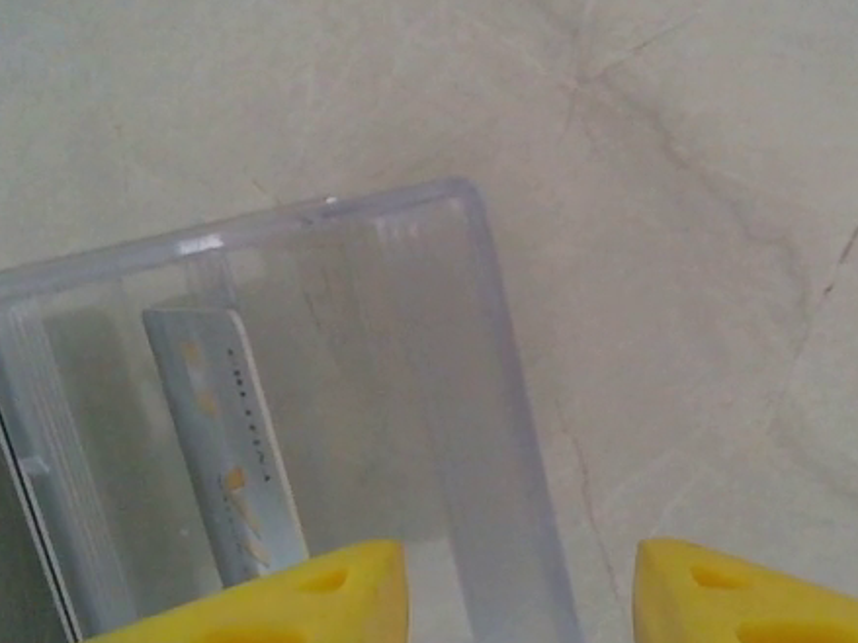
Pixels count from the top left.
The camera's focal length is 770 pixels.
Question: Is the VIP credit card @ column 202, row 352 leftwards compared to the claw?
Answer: Yes.

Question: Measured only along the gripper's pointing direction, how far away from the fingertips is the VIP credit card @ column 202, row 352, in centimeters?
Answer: 5.5 cm.

